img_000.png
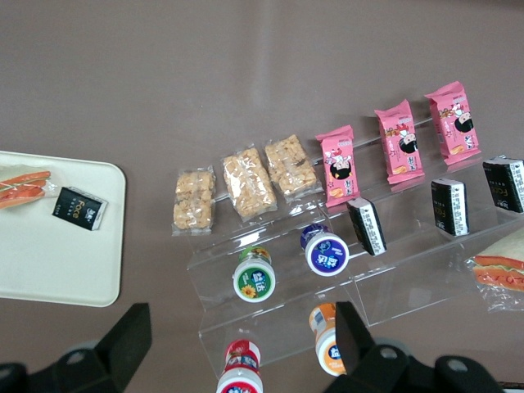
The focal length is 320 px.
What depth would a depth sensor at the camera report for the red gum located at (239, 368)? The picture puts the red gum located at (239, 368) at a depth of 14.7 in.
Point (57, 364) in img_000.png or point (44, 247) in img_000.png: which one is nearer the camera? Weighing point (57, 364) in img_000.png against point (44, 247) in img_000.png for camera distance, the nearer is point (57, 364) in img_000.png.
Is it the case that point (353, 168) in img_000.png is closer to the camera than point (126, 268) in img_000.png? yes
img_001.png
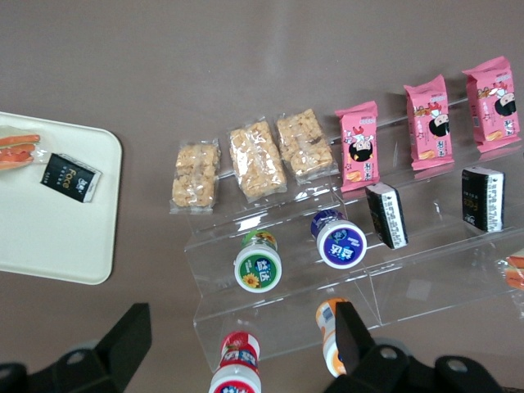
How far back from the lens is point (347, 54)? Point (347, 54) sits 19.0 in from the camera.
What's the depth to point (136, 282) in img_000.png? Point (136, 282) in img_000.png lies at roughly 22.9 in from the camera.
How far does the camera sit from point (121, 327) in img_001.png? The distance from the camera to point (121, 327) in img_001.png is 4.6 in.
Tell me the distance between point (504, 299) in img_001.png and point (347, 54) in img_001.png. The direct distance between point (504, 299) in img_001.png and point (347, 54) in img_001.png works out to 19.7 in.
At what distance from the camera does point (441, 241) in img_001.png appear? Point (441, 241) in img_001.png lies at roughly 20.7 in from the camera.
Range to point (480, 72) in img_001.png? The range from the camera to point (480, 72) in img_001.png is 17.0 in.
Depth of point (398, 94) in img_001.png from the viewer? Relative to the camera, point (398, 94) in img_001.png sits at a depth of 19.4 in.
